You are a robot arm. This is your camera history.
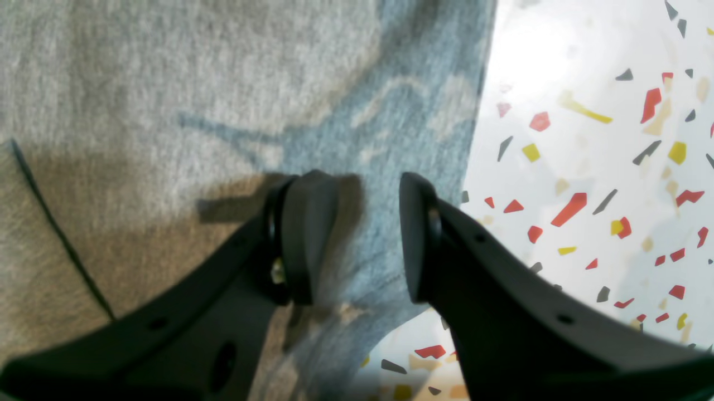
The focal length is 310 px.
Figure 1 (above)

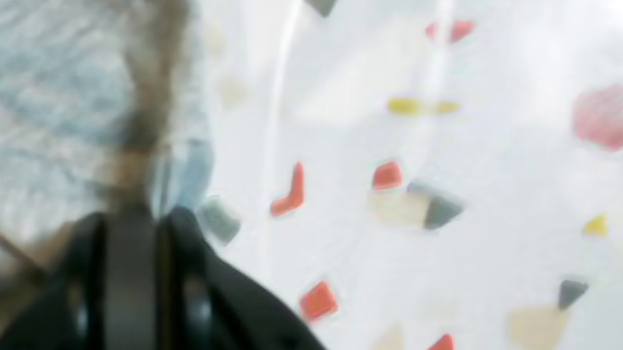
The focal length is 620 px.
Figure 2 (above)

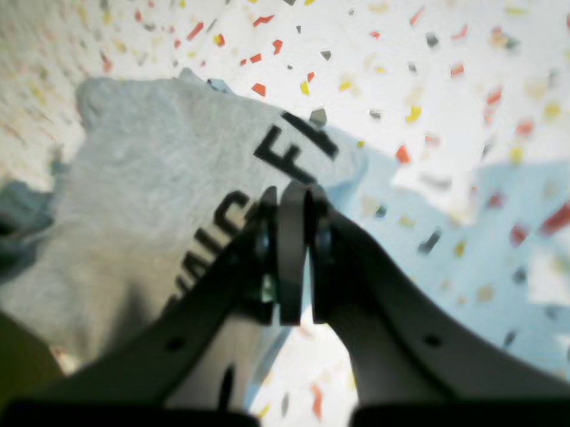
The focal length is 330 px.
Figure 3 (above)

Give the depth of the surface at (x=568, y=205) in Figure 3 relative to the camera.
roughly 15.9 cm
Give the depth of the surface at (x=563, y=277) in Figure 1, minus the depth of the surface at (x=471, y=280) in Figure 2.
3.3 cm
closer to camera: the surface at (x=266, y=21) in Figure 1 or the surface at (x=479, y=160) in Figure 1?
the surface at (x=266, y=21) in Figure 1
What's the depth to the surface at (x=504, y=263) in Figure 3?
roughly 16.6 cm
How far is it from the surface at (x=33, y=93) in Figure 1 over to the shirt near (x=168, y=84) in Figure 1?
roughly 4.8 cm
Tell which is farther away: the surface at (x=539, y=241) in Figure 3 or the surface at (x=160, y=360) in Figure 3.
the surface at (x=539, y=241) in Figure 3
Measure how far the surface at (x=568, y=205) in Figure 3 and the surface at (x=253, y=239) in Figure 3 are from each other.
roughly 17.0 cm
